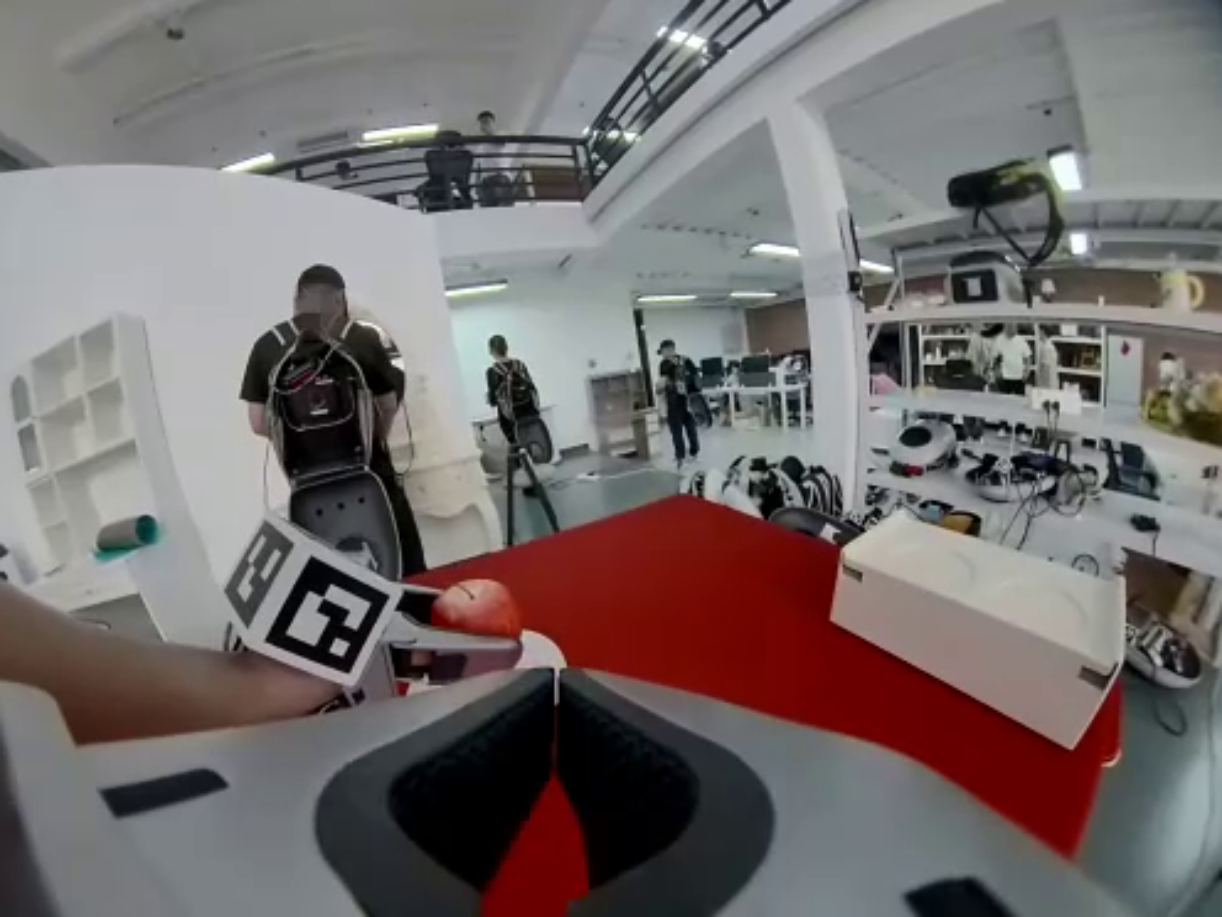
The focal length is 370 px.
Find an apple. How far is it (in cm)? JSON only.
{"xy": [476, 602], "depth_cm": 29.3}
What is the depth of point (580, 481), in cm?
373.5
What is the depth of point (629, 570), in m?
0.488
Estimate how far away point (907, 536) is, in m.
0.283
